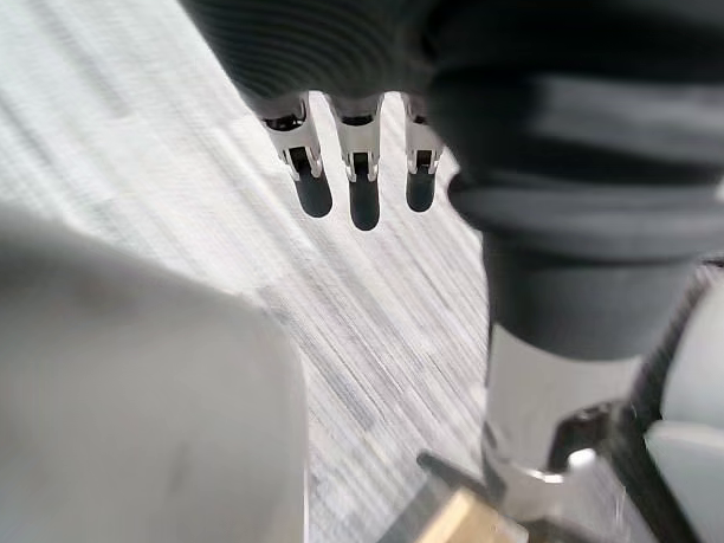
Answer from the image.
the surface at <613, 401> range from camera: 3.0 inches
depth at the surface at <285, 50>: 2.6 inches
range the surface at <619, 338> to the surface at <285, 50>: 3.2 inches
